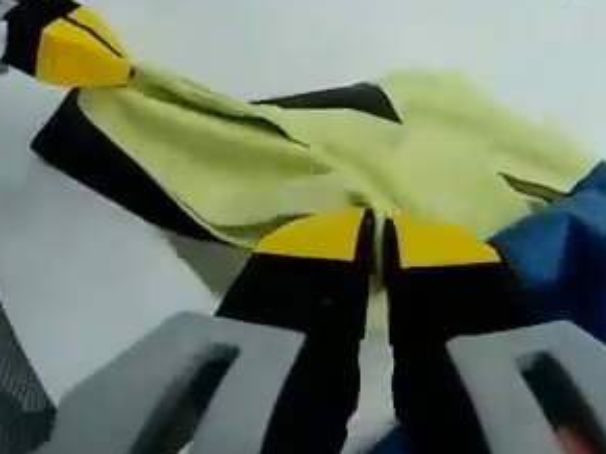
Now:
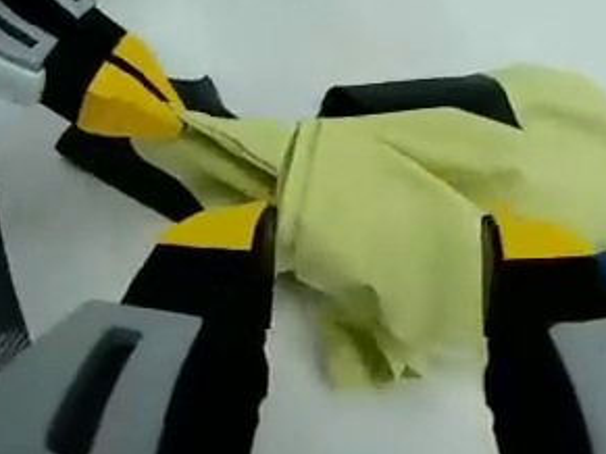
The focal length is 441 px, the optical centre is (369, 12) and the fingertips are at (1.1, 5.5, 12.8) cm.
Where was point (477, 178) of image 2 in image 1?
[365, 166]
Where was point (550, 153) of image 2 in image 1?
[430, 144]
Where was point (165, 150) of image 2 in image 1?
[109, 108]
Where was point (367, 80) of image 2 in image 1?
[274, 91]
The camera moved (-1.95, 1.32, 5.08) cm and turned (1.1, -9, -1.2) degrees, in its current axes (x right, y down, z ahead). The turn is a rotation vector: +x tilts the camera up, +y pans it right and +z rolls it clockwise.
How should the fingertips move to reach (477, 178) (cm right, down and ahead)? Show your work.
In image 1: (365, 166)
Lens distortion: too large to triangulate
Depth ≈ 18.1 cm
Right of the camera ≈ 4.8 cm
Down from the camera ≈ 7.3 cm
From the fingertips = (right, down, depth) - fingertips = (4.8, 7.3, 18.1) - (1.1, 5.5, 12.8) = (3.7, 1.8, 5.3) cm
Is that point where the fingertips would close? no
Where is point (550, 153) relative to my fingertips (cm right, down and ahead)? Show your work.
In image 1: (430, 144)
Lens distortion: too large to triangulate
Depth ≈ 20.2 cm
Right of the camera ≈ 9.2 cm
Down from the camera ≈ 7.1 cm
From the fingertips = (right, down, depth) - fingertips = (9.2, 7.1, 20.2) - (1.1, 5.5, 12.8) = (8.1, 1.6, 7.4) cm
Is that point where the fingertips would close? no
